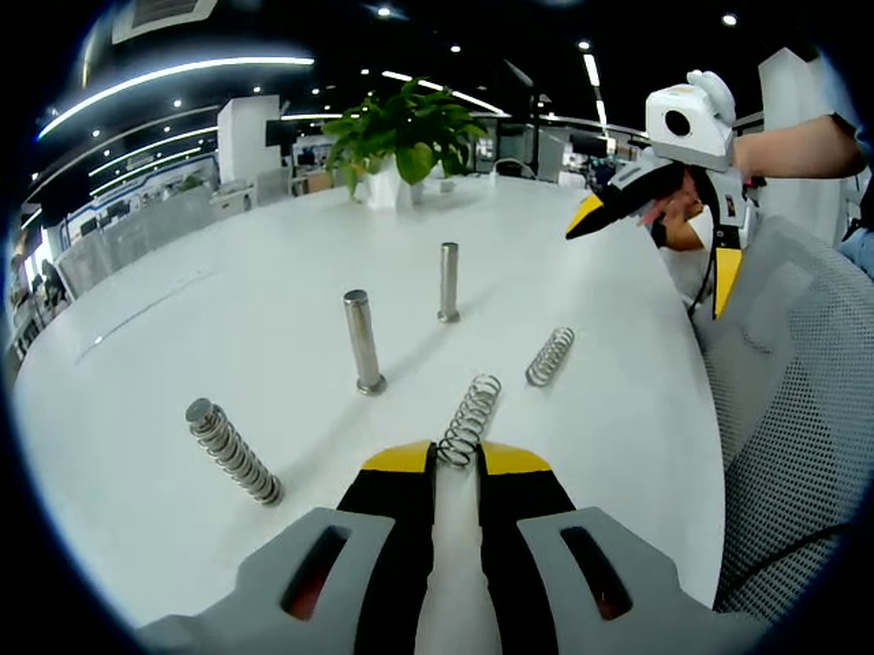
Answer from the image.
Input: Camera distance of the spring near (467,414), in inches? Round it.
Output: Around 6 inches.
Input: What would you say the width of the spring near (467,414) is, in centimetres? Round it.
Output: I'd say 2 centimetres.
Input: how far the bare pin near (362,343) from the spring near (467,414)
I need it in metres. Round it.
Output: The distance is about 0.06 metres.
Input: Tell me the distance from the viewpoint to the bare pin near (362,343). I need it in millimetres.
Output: 136 millimetres or so.
